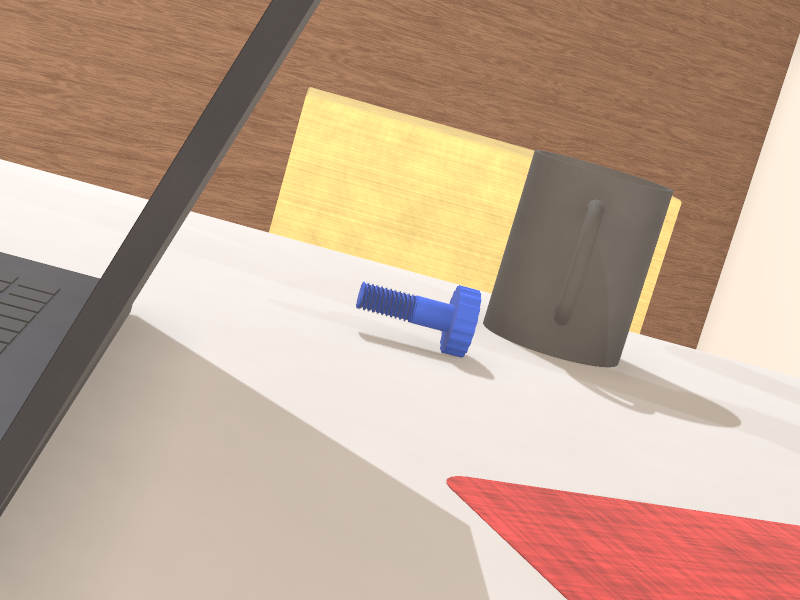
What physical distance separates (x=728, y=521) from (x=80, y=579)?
1.099 ft

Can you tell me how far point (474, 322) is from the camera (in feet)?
2.646

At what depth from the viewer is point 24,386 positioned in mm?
514

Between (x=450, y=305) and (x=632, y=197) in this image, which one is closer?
(x=450, y=305)

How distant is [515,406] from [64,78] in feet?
10.339

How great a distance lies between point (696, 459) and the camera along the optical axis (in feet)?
2.452

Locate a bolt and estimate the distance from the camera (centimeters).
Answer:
(429,313), 81.5 centimeters

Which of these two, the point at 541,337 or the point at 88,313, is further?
the point at 541,337

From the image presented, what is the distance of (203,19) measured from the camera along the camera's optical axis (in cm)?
386.0

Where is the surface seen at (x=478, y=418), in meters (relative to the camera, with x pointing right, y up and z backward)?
(0.037, -0.056, -0.703)

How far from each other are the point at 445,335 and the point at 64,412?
1.093 feet

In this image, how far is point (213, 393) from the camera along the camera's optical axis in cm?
61.7

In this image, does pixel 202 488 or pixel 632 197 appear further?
pixel 632 197

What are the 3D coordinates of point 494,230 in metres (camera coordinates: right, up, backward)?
(0.208, 0.153, -3.300)

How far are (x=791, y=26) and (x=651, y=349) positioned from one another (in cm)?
421.2

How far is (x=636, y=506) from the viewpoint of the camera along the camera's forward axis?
63.0 centimetres

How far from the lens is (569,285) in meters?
0.863

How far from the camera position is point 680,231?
4995 millimetres
